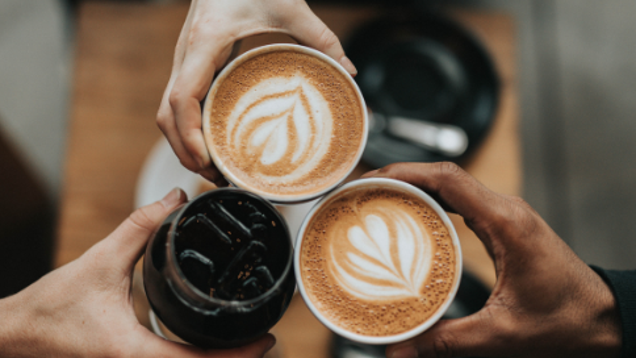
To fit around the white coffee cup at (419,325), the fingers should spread 10.1 centimeters.
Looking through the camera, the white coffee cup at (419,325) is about 39.3 centimeters away.
